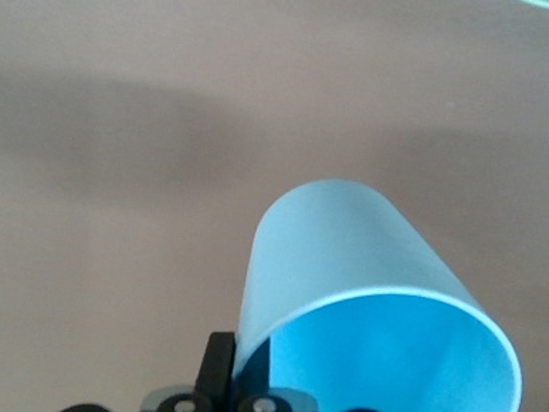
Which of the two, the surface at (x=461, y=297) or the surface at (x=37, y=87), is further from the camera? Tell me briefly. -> The surface at (x=37, y=87) is further away.
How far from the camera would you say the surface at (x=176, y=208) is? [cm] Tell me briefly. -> Roughly 33.1 centimetres.
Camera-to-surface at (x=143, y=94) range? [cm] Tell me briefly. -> Around 29.8 centimetres.
